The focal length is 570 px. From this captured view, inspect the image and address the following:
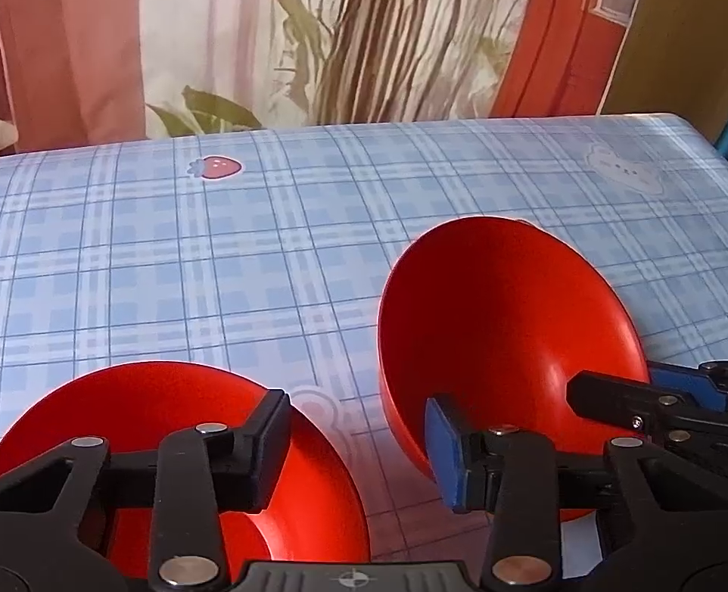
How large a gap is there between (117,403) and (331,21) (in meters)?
0.294

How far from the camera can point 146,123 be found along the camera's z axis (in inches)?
15.04

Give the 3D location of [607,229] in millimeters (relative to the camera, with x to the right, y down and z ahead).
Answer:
(145, -38, 315)

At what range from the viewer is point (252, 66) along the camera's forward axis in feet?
1.198

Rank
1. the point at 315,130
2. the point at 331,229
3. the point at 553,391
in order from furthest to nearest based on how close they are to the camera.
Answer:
the point at 315,130 → the point at 331,229 → the point at 553,391

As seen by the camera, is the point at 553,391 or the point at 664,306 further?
the point at 664,306

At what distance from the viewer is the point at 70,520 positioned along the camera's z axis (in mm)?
66

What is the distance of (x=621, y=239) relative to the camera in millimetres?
312

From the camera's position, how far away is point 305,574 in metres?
0.061

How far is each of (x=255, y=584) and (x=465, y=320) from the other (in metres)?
0.163

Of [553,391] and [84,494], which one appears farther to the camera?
[553,391]

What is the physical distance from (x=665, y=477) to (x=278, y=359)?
166 mm

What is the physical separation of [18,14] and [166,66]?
113mm

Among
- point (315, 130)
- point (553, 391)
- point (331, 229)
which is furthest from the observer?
point (315, 130)

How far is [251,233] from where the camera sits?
0.871 ft

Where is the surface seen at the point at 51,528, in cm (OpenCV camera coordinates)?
(-4.2, 3.2, 6.3)

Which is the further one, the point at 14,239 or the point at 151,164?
the point at 151,164

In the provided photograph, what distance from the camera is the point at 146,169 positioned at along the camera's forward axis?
0.286 m

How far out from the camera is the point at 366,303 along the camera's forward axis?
0.821 feet

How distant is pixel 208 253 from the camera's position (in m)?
0.253

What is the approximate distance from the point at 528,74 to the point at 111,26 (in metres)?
0.303

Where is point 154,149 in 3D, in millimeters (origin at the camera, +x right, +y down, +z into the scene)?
(-120, -83, 304)

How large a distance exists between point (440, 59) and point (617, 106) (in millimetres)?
177
